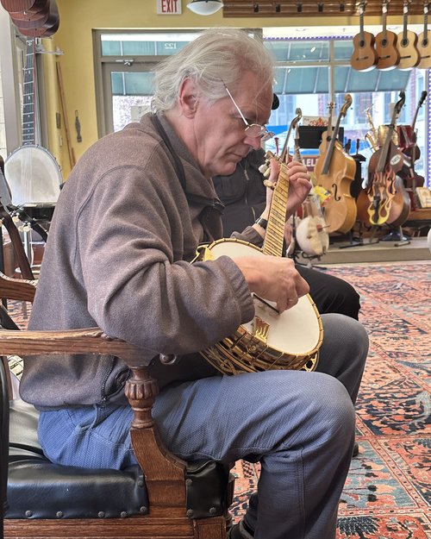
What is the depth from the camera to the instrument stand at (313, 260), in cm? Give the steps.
Edge pixels: (300, 253), (325, 254)
Physical size across the line of sight ~ 21.4 cm
Apparent size = sqrt((325 - 300)**2 + (254 - 253)**2) = 25 px
Focal length ~ 650 px
Depth = focal length * physical size / apparent size = 650 * 21.4 / 25 = 556.4 cm
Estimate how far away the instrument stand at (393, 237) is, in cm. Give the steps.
Edge pixels: (379, 241), (407, 236)
Physical size across the line of sight ~ 33.5 cm
Apparent size = sqrt((407 - 379)**2 + (241 - 236)**2) = 28 px
Depth = focal length * physical size / apparent size = 650 * 33.5 / 28 = 777.7 cm
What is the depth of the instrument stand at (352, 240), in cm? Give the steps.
Edge pixels: (354, 230), (339, 248)
Physical size across the line of sight ~ 26.3 cm
Apparent size = sqrt((354 - 339)**2 + (248 - 230)**2) = 23 px
Depth = focal length * physical size / apparent size = 650 * 26.3 / 23 = 743.3 cm
